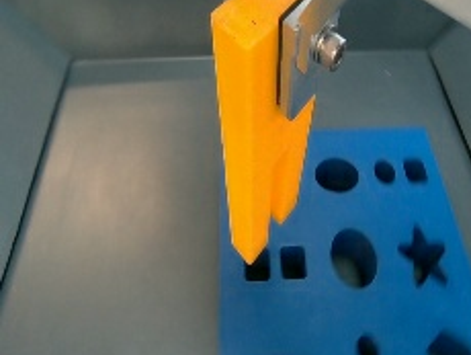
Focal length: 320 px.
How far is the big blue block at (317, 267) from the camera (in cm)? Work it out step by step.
True span ≈ 22.6 cm
Edge pixels: (222, 267), (469, 267)
Span in pixels = 469 - 222 = 247 px
Depth = focal length × true span / span in pixels = 320 × 22.6 / 247 = 29.3 cm
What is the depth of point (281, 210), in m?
0.226
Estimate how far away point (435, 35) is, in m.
0.477
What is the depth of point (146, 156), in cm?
39.4
